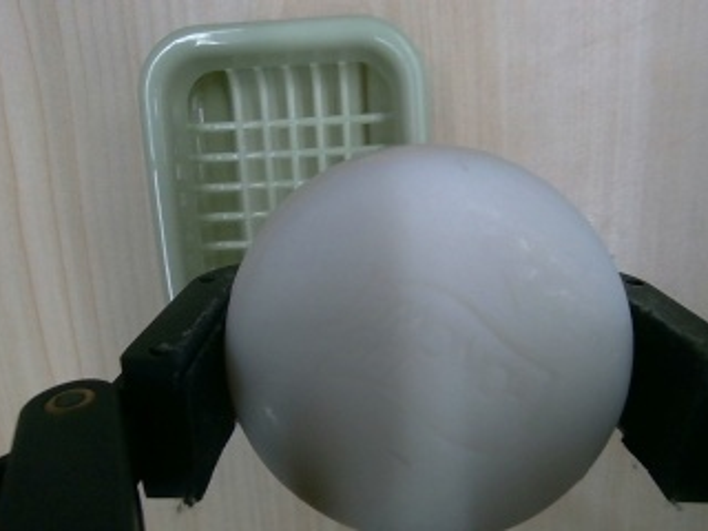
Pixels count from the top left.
The spot at (339, 184) — depth? 7.0 centimetres from the camera.
I want to know how far the spot at (397, 87) is from the camera. 13.9 centimetres from the camera.
Depth estimate for the spot at (173, 45), please. The depth is 14.1 centimetres.
How much distance separates the camera from the spot at (463, 162)? Its depth is about 7.0 centimetres.
